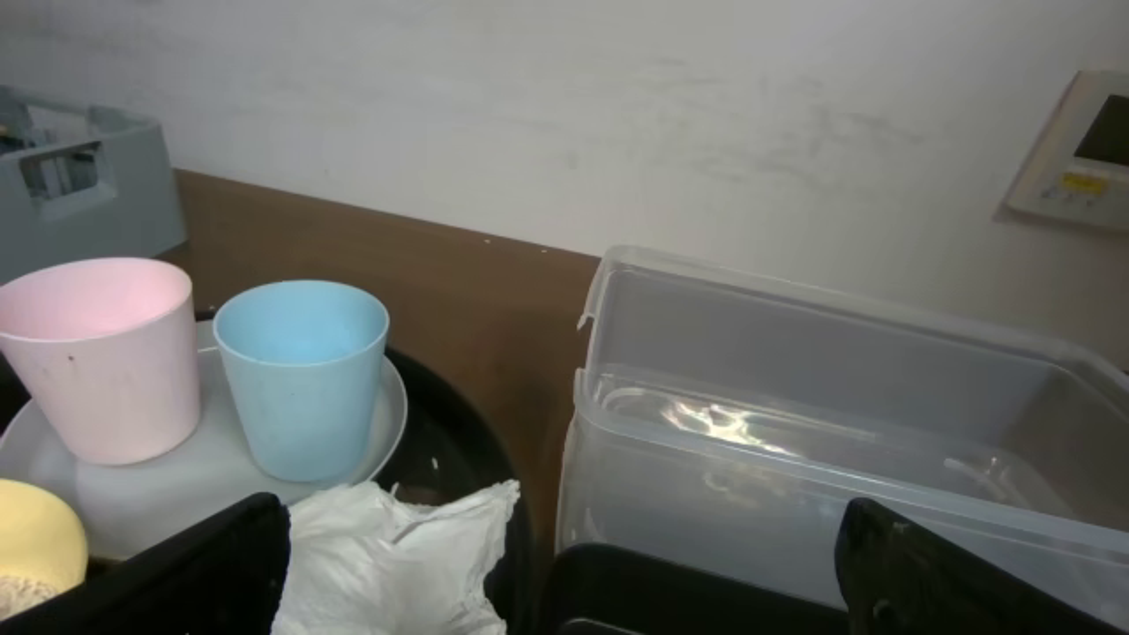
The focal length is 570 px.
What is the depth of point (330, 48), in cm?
56.7
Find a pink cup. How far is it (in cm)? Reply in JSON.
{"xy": [96, 314], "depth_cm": 28.5}
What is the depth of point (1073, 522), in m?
0.217
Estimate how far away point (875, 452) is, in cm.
40.2
